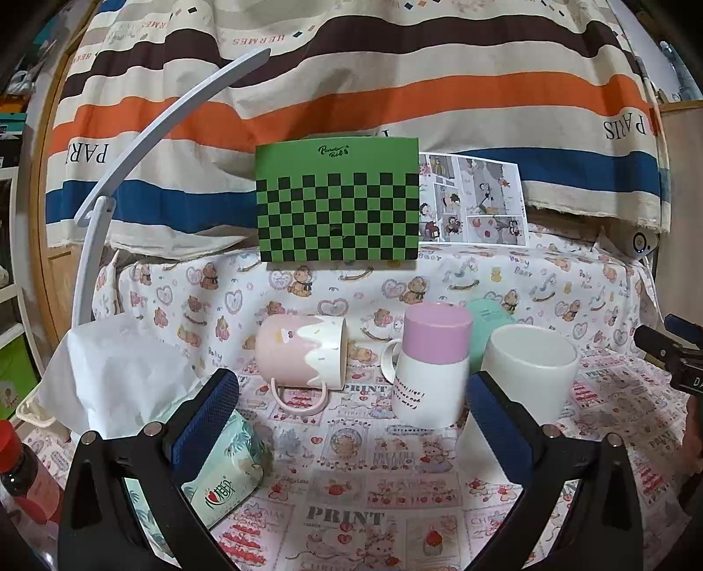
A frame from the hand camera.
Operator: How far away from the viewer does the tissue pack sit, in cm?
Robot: 14.4 centimetres.
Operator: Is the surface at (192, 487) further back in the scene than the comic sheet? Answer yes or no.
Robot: No.
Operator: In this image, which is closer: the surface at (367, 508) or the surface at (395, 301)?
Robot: The surface at (367, 508).
